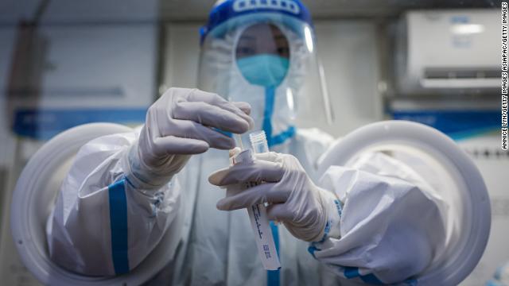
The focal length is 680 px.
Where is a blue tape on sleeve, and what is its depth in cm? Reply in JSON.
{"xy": [118, 226], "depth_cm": 88.7}
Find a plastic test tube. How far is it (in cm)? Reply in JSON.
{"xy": [258, 209], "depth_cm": 80.9}
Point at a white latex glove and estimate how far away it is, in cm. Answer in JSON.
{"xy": [281, 195], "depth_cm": 81.8}
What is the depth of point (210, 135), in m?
0.805
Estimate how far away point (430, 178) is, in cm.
100.7
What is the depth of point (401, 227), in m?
0.888
